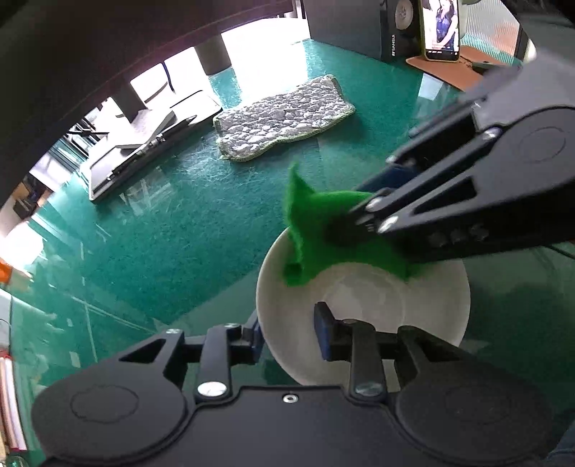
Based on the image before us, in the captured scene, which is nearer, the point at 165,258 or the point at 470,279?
the point at 470,279

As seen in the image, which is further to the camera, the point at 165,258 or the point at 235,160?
the point at 235,160

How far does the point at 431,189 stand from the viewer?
0.290ft

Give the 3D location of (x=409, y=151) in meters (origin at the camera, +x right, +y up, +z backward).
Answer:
(0.064, 0.052, -0.128)

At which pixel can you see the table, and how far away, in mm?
(201, 230), 232 mm

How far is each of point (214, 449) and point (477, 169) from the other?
0.329 ft

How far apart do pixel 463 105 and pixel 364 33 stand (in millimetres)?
337

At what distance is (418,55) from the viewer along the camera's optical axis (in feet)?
1.080

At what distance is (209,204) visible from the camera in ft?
0.803

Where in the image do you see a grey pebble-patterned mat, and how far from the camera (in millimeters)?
(283, 115), 280 millimeters

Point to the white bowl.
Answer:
[363,305]

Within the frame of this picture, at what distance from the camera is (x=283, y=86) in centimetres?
33.3

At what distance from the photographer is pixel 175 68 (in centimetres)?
58.7

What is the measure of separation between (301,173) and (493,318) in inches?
8.09

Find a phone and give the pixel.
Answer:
(441, 28)

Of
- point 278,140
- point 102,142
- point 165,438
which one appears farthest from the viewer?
point 102,142

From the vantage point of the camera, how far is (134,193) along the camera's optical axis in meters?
0.280

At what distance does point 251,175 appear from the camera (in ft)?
0.829

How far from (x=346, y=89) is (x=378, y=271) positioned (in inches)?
10.66

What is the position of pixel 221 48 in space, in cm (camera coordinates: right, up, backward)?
(-16.0, 45.3, -46.9)

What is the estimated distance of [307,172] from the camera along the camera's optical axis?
241 mm
